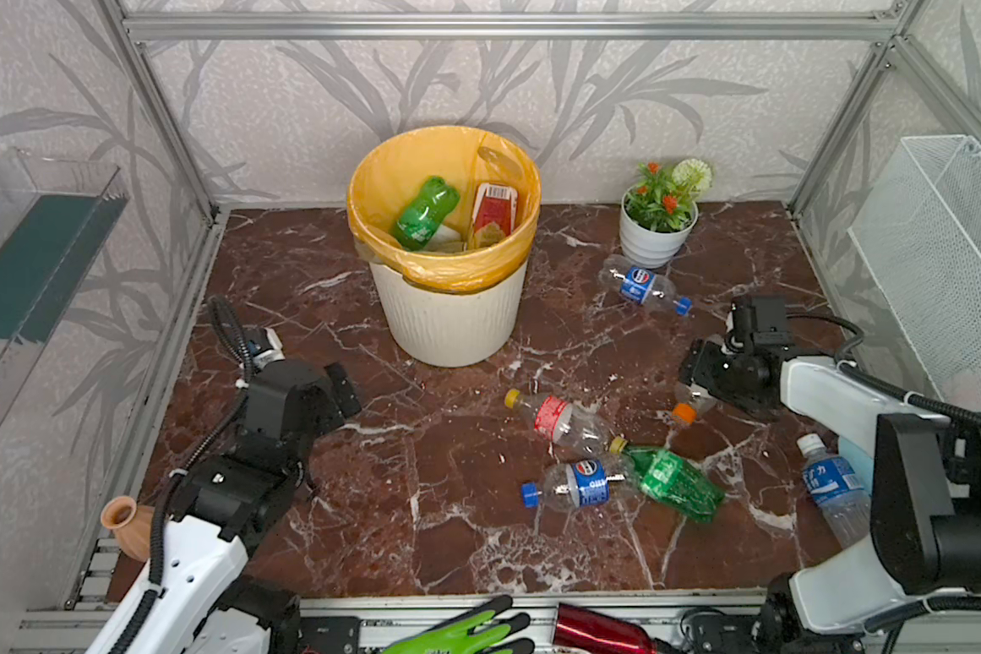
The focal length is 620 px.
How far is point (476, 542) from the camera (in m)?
0.84
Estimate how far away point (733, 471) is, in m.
0.90
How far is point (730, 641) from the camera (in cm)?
75.1
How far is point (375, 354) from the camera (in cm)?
101.9
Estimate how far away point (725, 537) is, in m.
0.84
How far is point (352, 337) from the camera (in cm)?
104.3
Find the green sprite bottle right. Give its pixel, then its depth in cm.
(674, 479), 85.9 cm
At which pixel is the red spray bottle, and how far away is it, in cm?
(581, 629), 73.0 cm
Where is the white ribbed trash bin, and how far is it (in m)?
(433, 327), 0.904 m
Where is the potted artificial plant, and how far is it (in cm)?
(659, 212), 103.6 cm
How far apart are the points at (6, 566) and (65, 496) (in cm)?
11.7
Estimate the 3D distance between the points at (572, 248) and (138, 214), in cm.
75.9
